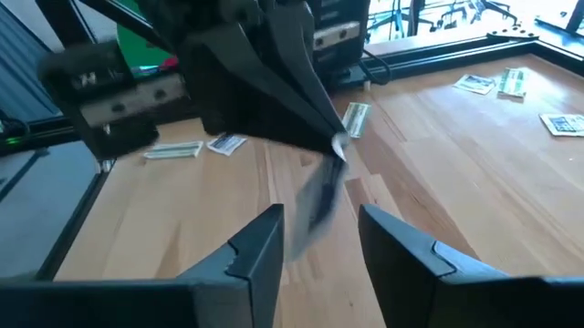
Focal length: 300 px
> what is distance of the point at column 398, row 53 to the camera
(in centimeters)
55.9 centimeters
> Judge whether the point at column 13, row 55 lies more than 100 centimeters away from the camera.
Yes
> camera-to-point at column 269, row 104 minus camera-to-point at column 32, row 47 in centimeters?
-221.1 centimeters
